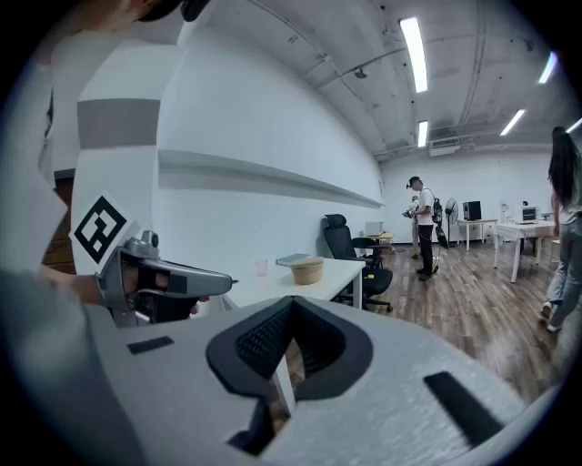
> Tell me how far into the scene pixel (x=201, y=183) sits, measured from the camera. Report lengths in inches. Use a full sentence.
The z-distance from the camera to pixel (x=201, y=183) is 28.7 inches.
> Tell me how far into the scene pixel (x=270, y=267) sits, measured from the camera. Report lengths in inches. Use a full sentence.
The z-distance from the camera to pixel (x=270, y=267) is 40.9 inches.
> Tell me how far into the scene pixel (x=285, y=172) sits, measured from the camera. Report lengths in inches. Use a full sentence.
The z-distance from the camera to pixel (x=285, y=172) is 41.8 inches.
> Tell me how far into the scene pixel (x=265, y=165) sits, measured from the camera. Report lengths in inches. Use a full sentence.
The z-distance from the camera to pixel (x=265, y=165) is 35.1 inches.
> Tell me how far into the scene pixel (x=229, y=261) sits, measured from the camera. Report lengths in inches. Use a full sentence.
The z-distance from the camera to pixel (x=229, y=261) is 32.9 inches.
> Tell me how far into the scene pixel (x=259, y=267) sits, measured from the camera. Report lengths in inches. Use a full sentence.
The z-distance from the camera to pixel (x=259, y=267) is 33.2 inches.
